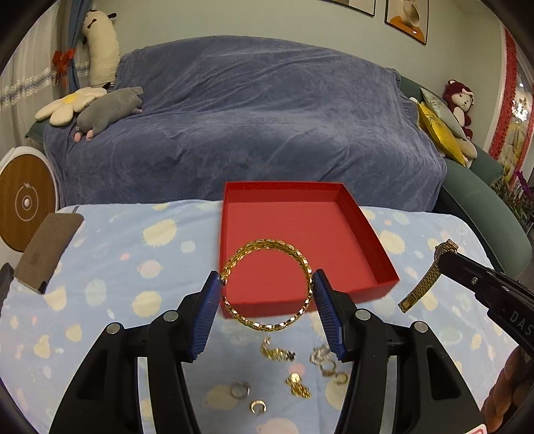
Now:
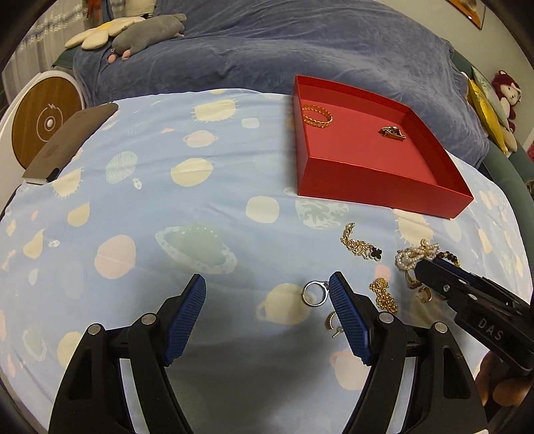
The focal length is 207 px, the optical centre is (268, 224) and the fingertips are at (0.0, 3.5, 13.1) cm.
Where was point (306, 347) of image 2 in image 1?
[237, 422]
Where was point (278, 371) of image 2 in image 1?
out of view
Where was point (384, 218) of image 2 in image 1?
[299, 325]
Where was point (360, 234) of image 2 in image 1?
[277, 342]
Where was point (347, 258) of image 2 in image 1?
[265, 363]
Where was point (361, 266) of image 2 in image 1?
[277, 368]
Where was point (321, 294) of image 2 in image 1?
[244, 391]
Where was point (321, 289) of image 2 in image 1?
[244, 388]
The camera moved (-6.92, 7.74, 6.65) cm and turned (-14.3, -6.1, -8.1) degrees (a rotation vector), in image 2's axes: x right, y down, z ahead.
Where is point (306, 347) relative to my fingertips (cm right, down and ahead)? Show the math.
Match in image 1: (237, 422)
Lens distortion: too large to triangulate
Estimated depth ≈ 12.8 cm
Right of the camera ≈ 2.7 cm
Down from the camera ≈ 8.8 cm
Offset = (right, down, depth) - fingertips = (2.7, 8.8, 12.8) - (0.0, 3.5, 13.1) = (2.7, 5.3, -0.3) cm
Between the fingers? no
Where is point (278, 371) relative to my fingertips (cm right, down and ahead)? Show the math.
Match in image 1: out of view, so can't triangulate
Estimated depth ≈ 11.7 cm
Right of the camera ≈ 0.7 cm
Down from the camera ≈ 10.1 cm
Offset = (right, down, depth) - fingertips = (0.7, 10.1, 11.7) - (0.0, 3.5, 13.1) = (0.7, 6.6, -1.4) cm
Between the fingers? no
